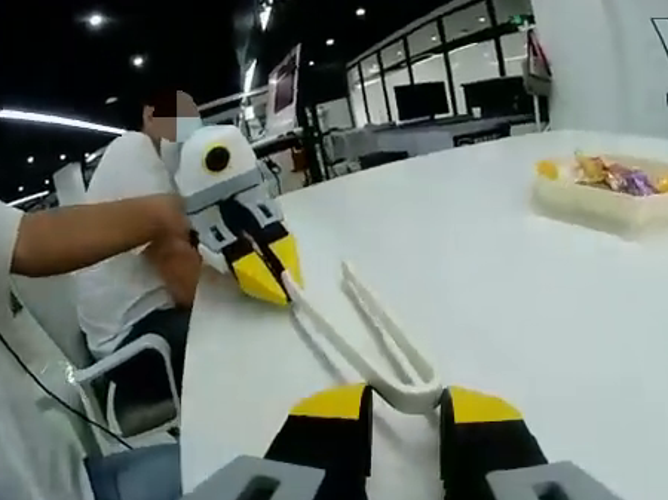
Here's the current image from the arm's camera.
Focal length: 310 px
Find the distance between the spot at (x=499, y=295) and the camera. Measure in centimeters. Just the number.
17.3
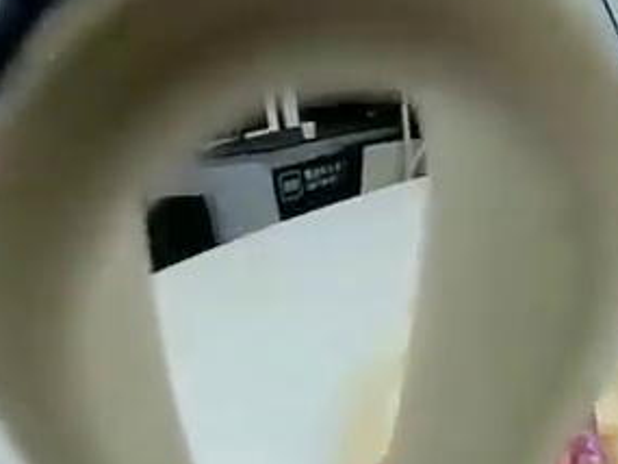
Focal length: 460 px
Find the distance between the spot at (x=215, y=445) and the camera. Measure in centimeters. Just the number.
26.6
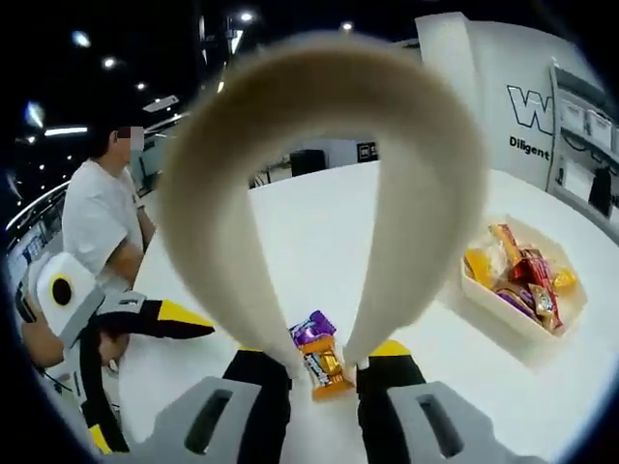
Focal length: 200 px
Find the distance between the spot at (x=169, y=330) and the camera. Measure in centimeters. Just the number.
11.8
